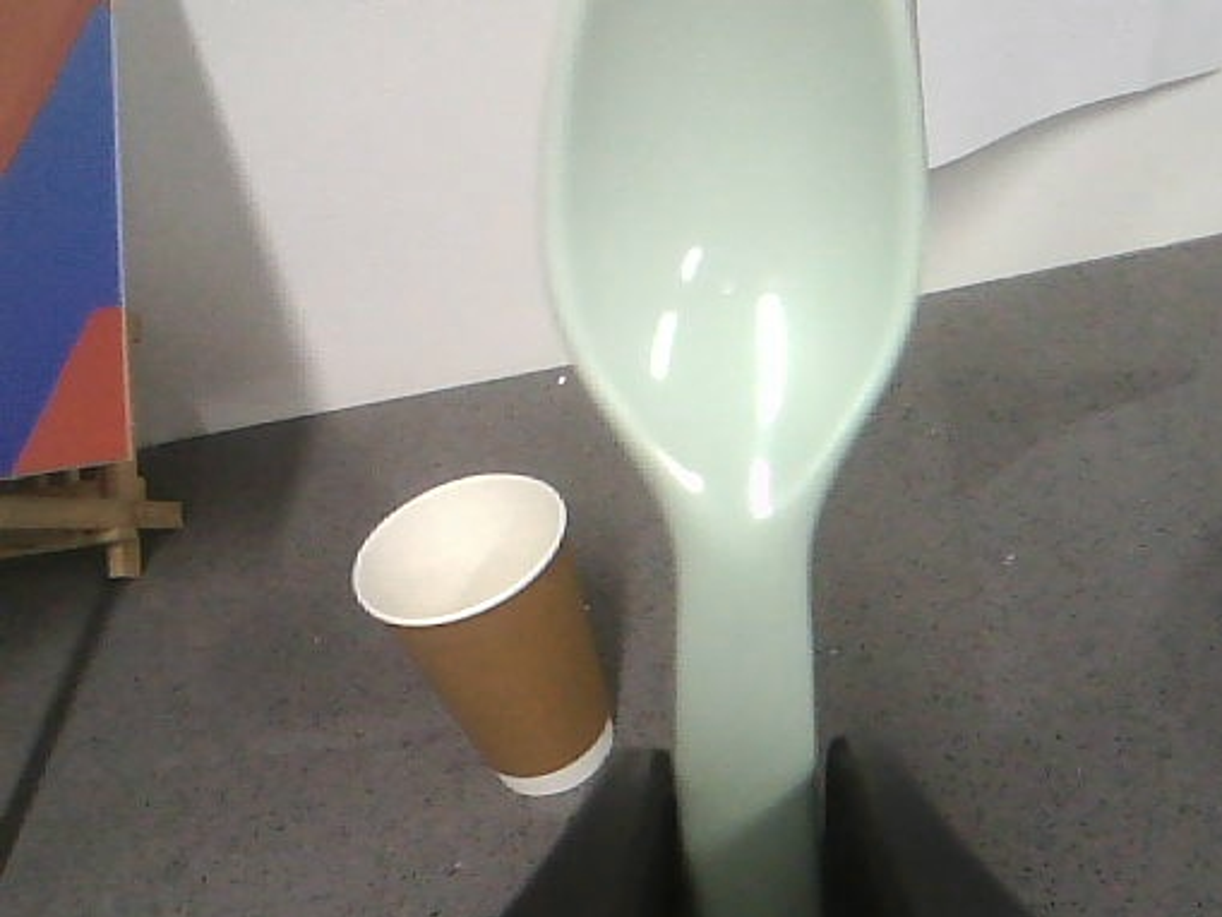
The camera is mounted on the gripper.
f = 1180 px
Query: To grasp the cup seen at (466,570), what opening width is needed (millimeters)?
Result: Approximately 74 mm.
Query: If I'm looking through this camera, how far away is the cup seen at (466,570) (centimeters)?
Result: Somewhere near 53.2 cm.
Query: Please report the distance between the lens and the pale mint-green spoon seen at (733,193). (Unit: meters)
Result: 0.131 m or so.
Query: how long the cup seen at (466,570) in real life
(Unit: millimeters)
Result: About 141 mm, I think.
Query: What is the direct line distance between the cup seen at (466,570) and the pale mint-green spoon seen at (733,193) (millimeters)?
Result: I get 424 mm.
